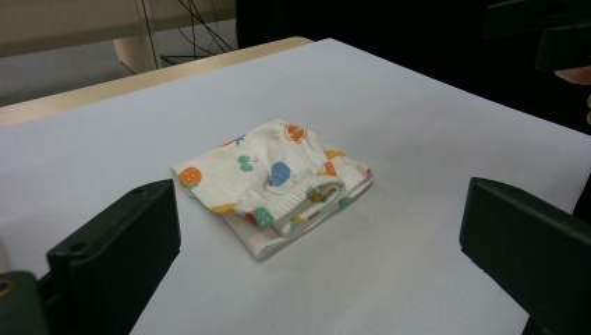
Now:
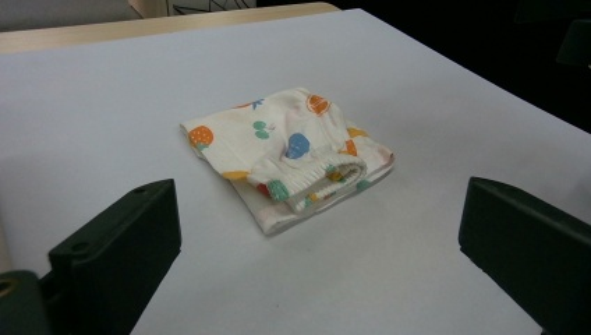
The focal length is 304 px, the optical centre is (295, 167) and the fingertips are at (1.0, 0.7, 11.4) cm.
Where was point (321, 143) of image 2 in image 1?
[301, 168]
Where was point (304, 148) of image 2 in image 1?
[285, 175]
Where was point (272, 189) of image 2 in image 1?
[258, 216]
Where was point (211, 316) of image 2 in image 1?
out of view
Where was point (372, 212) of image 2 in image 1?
[356, 226]
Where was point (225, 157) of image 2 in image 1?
[213, 192]
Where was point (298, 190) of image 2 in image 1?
[282, 214]
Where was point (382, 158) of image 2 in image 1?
[360, 174]
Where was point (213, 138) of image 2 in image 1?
[202, 177]
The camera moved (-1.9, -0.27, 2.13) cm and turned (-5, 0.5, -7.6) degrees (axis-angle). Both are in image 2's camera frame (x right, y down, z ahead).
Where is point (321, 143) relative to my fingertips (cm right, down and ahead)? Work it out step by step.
In image 1: (301, 168)
Lens distortion: small
Corrected for the turn = (301, 168) rotated by (5, -0.5, 7.6) degrees = (300, 142)
Disparity in x = 300 − 321 = -21 px
Pixels from centre = 300 − 295 = 5 px
Depth = (focal length × move right − pixels from centre × move ahead) / disparity = (304 × (-1.9) − 5 × 2.13) / (-21) = (-577.6 − 10.65) / (-21) = -588.25 / (-21) = 28.0 cm
Right of the camera = (x − centre x) × depth / focal length = (321 − 295) × 28.0 / 304 = 2.4 cm
Down from the camera = (y − centre y) × depth / focal length = (143 − 167) × 28.0 / 304 = -2.2 cm
From the fingertips = (right, down, depth) − fingertips = (2.4, -2.2, 28.0) − (1.0, 0.7, 11.4) = (1.4, -2.9, 16.6) cm
Would the fingertips close on that exact spot? no
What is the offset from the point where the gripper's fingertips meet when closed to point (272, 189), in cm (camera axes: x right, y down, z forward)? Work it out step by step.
In image 1: (258, 216)
Lens distortion: small
Corrected for the turn = (258, 216) rotated by (5, -0.5, 7.6) degrees = (251, 184)
Disparity in x = 251 − 272 = -21 px
Pixels from centre = 251 − 295 = -44 px
Depth = (focal length × move right − pixels from centre × move ahead) / disparity = (304 × (-1.9) − (-44) × 2.13) / (-21) = (-577.6 − (-93.72)) / (-21) = -483.88 / (-21) = 23.0 cm
Right of the camera = (x − centre x) × depth / focal length = (272 − 295) × 23.0 / 304 = -1.7 cm
Down from the camera = (y − centre y) × depth / focal length = (189 − 167) × 23.0 / 304 = 1.7 cm
From the fingertips = (right, down, depth) − fingertips = (-1.7, 1.7, 23.0) − (1.0, 0.7, 11.4) = (-2.7, 1.0, 11.6) cm
Would the fingertips close on that exact spot? no
